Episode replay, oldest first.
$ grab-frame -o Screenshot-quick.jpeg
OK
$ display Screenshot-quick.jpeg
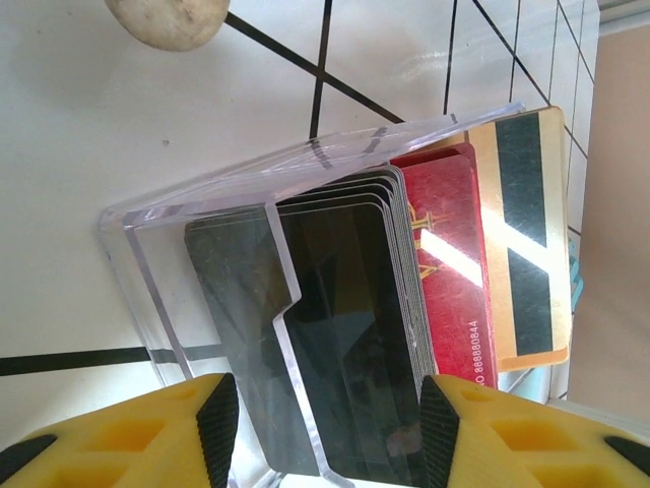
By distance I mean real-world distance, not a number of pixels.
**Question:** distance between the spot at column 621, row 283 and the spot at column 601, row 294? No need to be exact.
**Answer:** About 26 millimeters.

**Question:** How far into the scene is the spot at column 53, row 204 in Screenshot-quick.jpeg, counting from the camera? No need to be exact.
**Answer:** About 90 millimeters.

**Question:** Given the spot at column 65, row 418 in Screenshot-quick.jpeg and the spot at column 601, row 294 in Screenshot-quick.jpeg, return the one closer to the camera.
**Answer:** The spot at column 65, row 418 in Screenshot-quick.jpeg.

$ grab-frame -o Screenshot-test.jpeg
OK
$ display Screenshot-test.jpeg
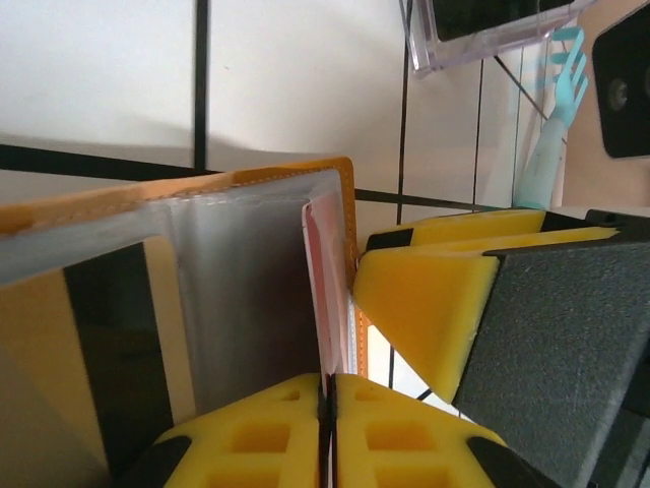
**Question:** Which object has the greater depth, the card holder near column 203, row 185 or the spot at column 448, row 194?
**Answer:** The spot at column 448, row 194.

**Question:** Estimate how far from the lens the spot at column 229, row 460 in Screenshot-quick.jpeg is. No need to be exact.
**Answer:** About 91 millimeters.

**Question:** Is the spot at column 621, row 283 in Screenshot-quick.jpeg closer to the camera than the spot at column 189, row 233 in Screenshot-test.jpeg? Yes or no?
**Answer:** No.

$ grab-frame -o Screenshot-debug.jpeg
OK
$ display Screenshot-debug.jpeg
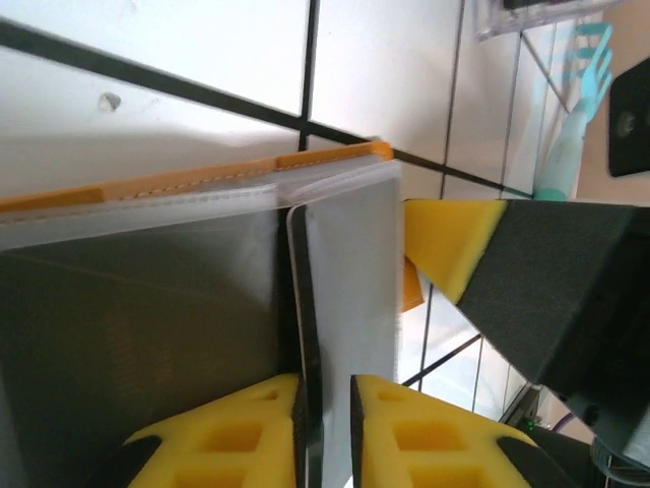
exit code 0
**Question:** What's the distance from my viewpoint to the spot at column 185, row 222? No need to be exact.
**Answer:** About 69 millimeters.

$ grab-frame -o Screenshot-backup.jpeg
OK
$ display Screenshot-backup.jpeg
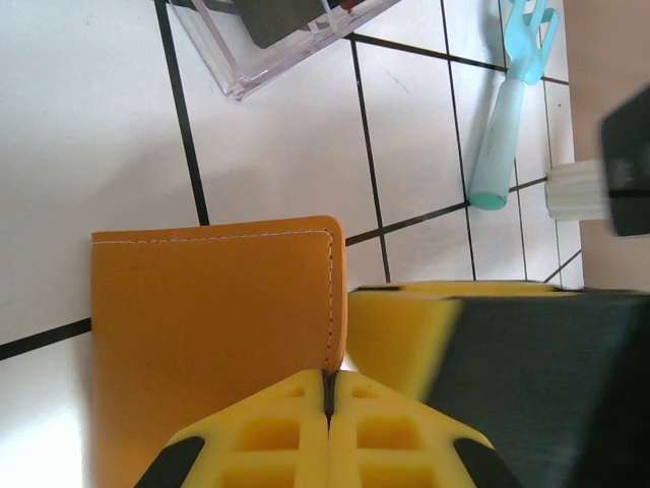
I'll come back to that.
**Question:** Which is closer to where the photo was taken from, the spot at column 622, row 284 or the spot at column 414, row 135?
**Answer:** The spot at column 414, row 135.

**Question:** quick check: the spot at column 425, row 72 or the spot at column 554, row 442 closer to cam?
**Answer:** The spot at column 554, row 442.

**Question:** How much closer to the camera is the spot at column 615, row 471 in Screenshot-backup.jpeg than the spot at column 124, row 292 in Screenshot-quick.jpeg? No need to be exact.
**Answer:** 21 millimeters.

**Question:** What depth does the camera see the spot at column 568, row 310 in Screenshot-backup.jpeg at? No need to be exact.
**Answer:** About 84 millimeters.

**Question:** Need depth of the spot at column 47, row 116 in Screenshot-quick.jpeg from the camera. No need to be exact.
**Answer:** About 88 millimeters.

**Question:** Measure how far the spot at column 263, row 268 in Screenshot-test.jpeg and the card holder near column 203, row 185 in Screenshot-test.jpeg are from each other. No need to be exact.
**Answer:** About 28 millimeters.

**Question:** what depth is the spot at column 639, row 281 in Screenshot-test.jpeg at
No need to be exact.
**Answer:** About 80 millimeters.

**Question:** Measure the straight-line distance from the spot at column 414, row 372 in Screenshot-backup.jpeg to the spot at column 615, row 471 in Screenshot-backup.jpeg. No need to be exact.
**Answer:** About 44 millimeters.

